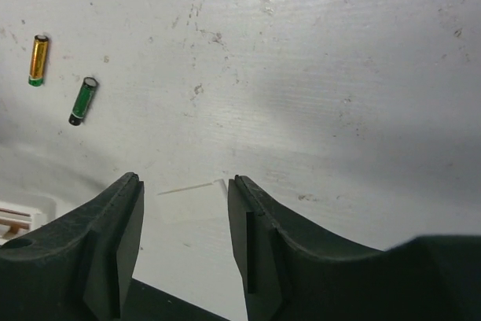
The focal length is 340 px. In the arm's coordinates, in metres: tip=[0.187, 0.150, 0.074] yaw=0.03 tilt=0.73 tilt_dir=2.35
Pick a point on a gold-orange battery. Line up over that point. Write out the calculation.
Gold-orange battery: at (40, 48)
Where the gripper would land: (247, 131)
Gap right in the image: about -0.175 m
Gap up in the image: about 0.040 m
Image right, in the arm's axes = (cos(yaw), sin(yaw)) = (cos(0.03), sin(0.03)) = (1.000, 0.030)
Image up, in the arm's axes = (-sin(yaw), cos(yaw)) = (-0.030, 1.000)
Move = gap right * image right + gap up * image up = -0.175 * (1.000, 0.030) + 0.040 * (-0.030, 1.000) = (-0.176, 0.035) m
Target = tip + move = (0.187, 0.150) + (-0.176, 0.035) = (0.011, 0.185) m
Length of the move = sqrt((-0.176)^2 + 0.035^2) = 0.179 m
Lined up before moving (within 0.02 m)? 0.179 >= 0.02, so no
